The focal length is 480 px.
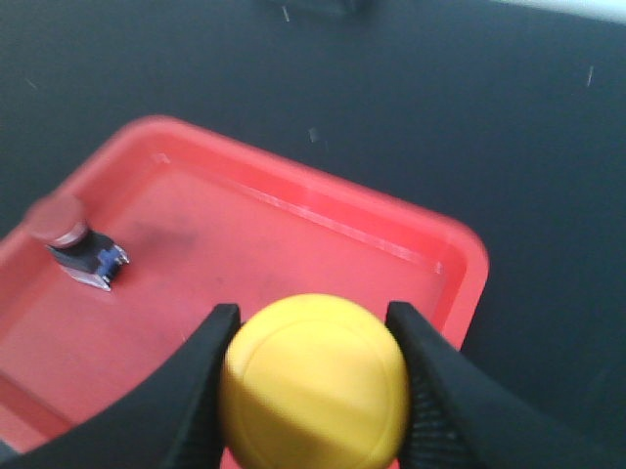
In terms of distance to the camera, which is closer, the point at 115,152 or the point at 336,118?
the point at 115,152

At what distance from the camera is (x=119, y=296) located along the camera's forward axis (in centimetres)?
37.2

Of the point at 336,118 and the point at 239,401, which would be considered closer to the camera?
the point at 239,401

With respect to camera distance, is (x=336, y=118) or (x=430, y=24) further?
(x=430, y=24)

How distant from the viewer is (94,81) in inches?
21.07

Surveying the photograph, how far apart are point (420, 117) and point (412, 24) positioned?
0.513 feet

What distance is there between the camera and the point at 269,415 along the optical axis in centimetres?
9.4

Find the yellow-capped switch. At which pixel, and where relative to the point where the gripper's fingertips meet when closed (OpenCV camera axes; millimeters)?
(314, 381), offset (0, 3, -24)

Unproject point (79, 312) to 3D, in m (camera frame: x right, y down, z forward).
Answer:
(-0.175, 0.070, 0.367)

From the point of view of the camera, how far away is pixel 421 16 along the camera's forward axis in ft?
1.863

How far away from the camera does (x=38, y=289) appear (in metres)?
0.381

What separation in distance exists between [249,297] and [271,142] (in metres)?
0.164

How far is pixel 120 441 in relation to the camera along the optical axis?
0.210ft

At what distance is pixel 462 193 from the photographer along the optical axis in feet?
1.345

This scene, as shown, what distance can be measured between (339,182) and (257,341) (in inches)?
11.55

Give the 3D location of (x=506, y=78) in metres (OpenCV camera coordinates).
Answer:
(0.197, -0.143, 0.494)

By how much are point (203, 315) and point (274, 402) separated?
0.276 meters

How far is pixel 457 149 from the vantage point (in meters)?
0.441
